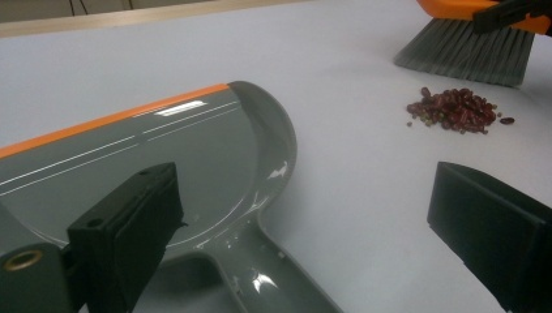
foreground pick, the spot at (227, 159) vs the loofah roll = no loofah roll in this image
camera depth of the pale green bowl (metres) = can't see any pale green bowl
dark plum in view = no
